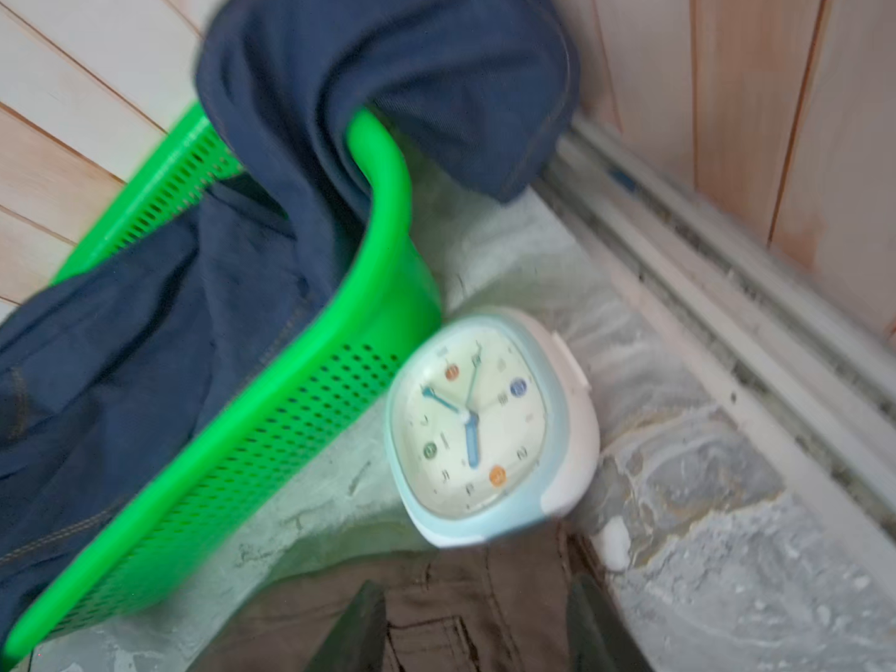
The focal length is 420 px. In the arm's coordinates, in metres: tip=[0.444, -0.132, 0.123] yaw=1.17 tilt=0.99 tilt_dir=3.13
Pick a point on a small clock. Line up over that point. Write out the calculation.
Small clock: pixel (486, 428)
Spot straight below the gripper: (590, 581)
Gap right in the image ≈ -0.031 m
Gap up in the image ≈ 0.058 m
Image right, in the arm's axes = (cos(yaw), sin(yaw)) = (cos(1.17), sin(1.17)) = (0.390, 0.921)
Image up, in the arm's axes = (-sin(yaw), cos(yaw)) = (-0.921, 0.390)
Move = gap right · image right + gap up · image up = -0.031 · (0.390, 0.921) + 0.058 · (-0.921, 0.390) = (-0.066, -0.006) m
Target = tip + move = (0.444, -0.132) + (-0.066, -0.006) = (0.378, -0.138) m
Distance to move = √((-0.066)² + (-0.006)²) = 0.066 m
Lined up to begin with (within 0.02 m)? 0.066 ≥ 0.02, so no
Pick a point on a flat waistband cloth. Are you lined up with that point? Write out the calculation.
Flat waistband cloth: pixel (471, 649)
Spot straight below the gripper: (590, 581)
Gap right in the image ≈ -0.041 m
Gap up in the image ≈ -0.022 m
Image right, in the arm's axes = (cos(yaw), sin(yaw)) = (cos(1.17), sin(1.17)) = (0.390, 0.921)
Image up, in the arm's axes = (-sin(yaw), cos(yaw)) = (-0.921, 0.390)
Move = gap right · image right + gap up · image up = -0.041 · (0.390, 0.921) + (-0.022) · (-0.921, 0.390) = (0.004, -0.046) m
Target = tip + move = (0.444, -0.132) + (0.004, -0.046) = (0.448, -0.178) m
Distance to move = √(0.004² + (-0.046)²) = 0.046 m
Lined up (within 0.02 m)? 0.046 ≥ 0.02, so no
